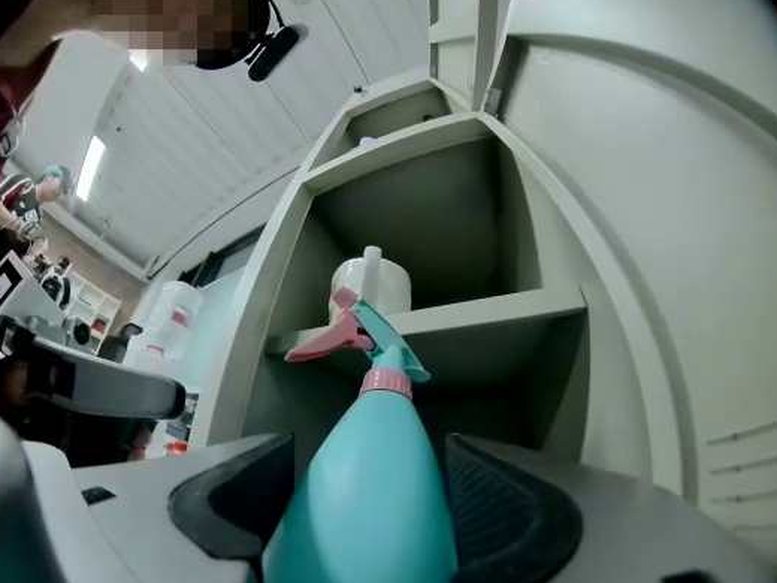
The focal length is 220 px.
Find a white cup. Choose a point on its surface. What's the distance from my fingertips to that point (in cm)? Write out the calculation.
Where the fingertips would meet: pixel (353, 430), depth ≈ 10.7 cm
White cup: pixel (374, 278), depth ≈ 19.5 cm
Forward = object depth - fingertip depth = 19.5 - 10.7 = 8.8 cm
Right of the fingertips ≈ 1.3 cm
Down from the fingertips ≈ -9.4 cm
Straight-line distance = √(forward² + right² + down²) = √(8.8² + 1.3² + (-9.4)²) = 12.9 cm
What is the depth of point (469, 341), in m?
0.20
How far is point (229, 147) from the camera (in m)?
1.76
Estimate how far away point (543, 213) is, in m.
0.17
